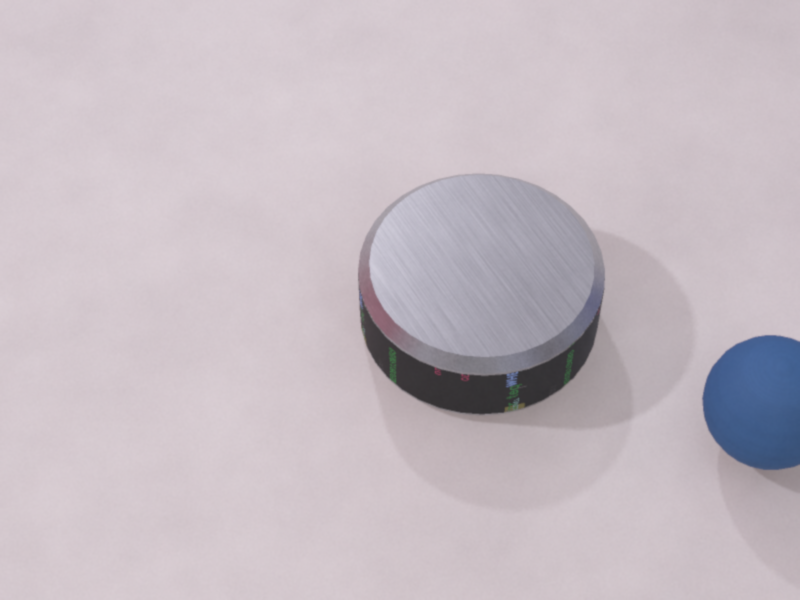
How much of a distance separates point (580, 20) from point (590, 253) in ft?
0.492

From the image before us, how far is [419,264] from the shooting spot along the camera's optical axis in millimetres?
542

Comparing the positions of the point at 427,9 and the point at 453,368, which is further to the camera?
the point at 427,9

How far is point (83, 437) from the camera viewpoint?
1.785 ft

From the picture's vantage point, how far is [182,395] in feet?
1.816

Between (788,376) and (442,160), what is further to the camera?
(442,160)

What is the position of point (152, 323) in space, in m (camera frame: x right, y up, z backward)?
(-0.089, -0.008, -0.571)

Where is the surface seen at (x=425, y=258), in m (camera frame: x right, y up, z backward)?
(0.009, 0.014, -0.543)

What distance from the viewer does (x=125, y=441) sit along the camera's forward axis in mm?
543

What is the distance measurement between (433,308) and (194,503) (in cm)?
10.3

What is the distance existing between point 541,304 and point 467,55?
0.501ft

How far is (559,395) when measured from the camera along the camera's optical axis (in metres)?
0.552

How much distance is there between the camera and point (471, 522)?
525 mm

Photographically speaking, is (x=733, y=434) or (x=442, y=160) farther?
(x=442, y=160)

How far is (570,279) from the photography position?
1.764 ft

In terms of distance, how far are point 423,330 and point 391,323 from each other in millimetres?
11

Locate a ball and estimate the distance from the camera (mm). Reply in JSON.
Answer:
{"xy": [756, 402], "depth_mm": 504}

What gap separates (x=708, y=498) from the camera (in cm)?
52.9
